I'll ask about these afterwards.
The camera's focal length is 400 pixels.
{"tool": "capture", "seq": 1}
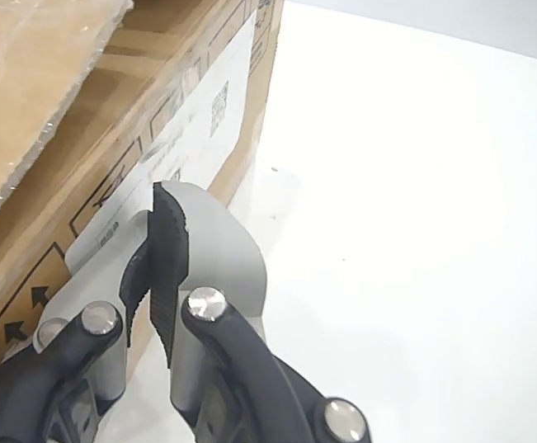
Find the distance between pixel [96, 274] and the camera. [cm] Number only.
9.3
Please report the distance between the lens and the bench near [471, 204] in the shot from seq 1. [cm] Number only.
29.6
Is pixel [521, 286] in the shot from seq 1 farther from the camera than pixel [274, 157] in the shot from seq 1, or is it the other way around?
pixel [274, 157] in the shot from seq 1
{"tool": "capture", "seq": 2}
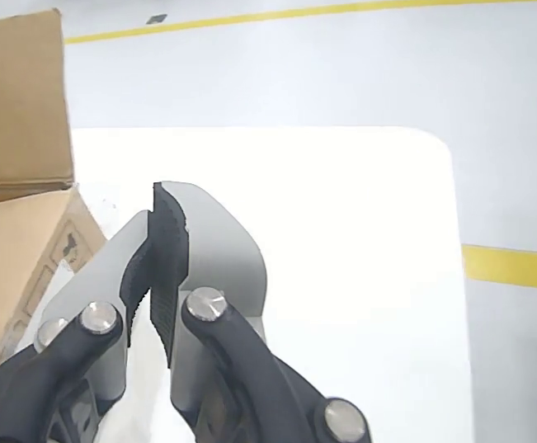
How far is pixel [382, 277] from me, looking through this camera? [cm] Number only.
35.4
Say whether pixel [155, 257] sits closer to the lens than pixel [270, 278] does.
yes
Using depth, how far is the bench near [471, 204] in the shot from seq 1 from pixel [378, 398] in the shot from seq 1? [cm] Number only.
14.6
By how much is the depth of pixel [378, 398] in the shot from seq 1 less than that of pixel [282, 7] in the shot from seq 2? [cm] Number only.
186.2
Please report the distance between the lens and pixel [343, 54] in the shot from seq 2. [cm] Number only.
170.5
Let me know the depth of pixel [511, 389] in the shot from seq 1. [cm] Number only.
23.3
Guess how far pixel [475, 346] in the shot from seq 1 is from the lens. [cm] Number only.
24.5
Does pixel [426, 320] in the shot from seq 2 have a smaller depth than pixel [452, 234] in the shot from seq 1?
no
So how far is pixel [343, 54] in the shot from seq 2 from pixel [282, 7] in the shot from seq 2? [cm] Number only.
62.2
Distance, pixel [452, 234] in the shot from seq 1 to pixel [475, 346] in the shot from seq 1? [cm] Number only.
7.1
